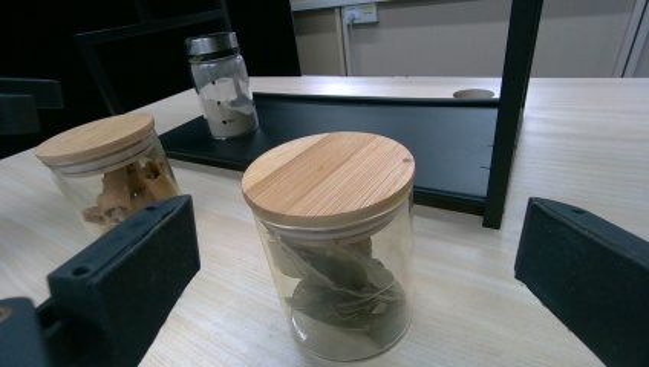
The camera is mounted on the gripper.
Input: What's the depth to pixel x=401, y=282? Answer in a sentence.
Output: In camera coordinates, pixel x=401, y=282 has a depth of 14.2 cm.
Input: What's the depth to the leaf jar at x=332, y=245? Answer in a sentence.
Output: In camera coordinates, the leaf jar at x=332, y=245 has a depth of 11.5 cm.
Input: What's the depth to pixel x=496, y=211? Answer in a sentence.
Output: In camera coordinates, pixel x=496, y=211 has a depth of 21.2 cm.
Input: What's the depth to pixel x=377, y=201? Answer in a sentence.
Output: In camera coordinates, pixel x=377, y=201 has a depth of 11.1 cm.
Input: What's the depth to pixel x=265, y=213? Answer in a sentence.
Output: In camera coordinates, pixel x=265, y=213 has a depth of 11.7 cm.
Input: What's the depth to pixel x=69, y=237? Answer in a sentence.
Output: In camera coordinates, pixel x=69, y=237 has a depth of 27.5 cm.
